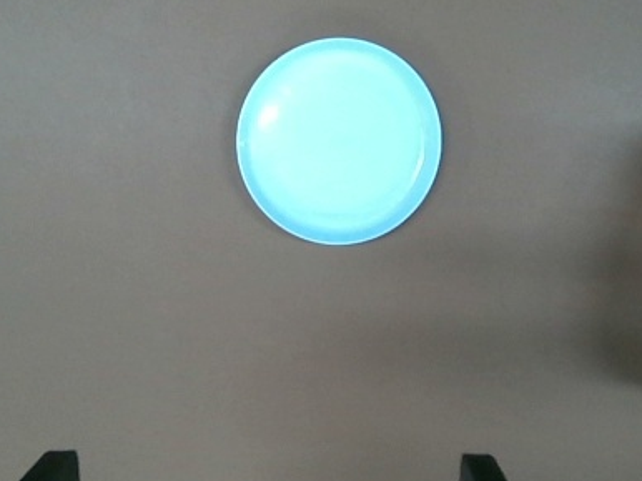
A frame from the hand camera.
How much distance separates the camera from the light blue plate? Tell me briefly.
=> 59.8 centimetres.
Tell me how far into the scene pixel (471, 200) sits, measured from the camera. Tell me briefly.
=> 61.3 centimetres from the camera.
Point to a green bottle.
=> I can't tell, because I don't see any green bottle.
